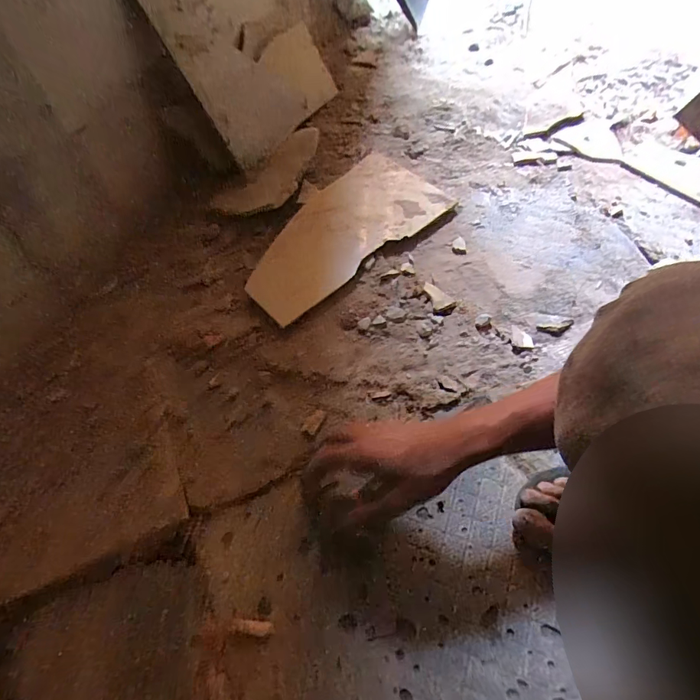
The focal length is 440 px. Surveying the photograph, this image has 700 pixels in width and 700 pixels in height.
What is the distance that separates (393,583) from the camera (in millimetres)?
488

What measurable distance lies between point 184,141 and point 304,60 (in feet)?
1.042

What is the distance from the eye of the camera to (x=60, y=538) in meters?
0.536

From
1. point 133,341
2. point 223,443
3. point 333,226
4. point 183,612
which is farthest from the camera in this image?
point 333,226

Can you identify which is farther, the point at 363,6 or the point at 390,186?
the point at 363,6

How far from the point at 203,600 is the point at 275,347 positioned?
321 mm

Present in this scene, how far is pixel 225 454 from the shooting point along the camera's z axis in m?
0.570

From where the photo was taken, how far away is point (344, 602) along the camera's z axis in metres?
0.479

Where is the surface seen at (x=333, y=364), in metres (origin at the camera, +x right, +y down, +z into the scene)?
(-0.024, 0.021, 0.627)

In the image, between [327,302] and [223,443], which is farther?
[327,302]

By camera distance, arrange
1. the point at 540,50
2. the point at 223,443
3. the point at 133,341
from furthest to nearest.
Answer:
the point at 540,50 → the point at 133,341 → the point at 223,443

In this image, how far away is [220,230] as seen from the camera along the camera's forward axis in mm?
751

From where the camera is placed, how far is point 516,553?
49.1 cm

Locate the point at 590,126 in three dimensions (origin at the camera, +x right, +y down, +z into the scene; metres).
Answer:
(0.483, -0.447, 0.863)

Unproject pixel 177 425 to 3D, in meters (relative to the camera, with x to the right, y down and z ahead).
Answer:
(-0.233, 0.102, 0.592)

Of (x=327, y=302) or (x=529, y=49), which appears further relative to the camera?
(x=529, y=49)

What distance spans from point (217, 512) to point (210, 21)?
735 millimetres

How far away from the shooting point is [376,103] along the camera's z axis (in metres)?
0.956

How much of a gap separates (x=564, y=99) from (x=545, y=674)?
3.356 feet

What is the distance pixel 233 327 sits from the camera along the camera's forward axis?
2.126ft

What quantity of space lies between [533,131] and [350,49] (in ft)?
1.610

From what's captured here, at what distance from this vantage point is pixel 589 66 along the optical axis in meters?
0.993

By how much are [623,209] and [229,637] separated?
2.848ft
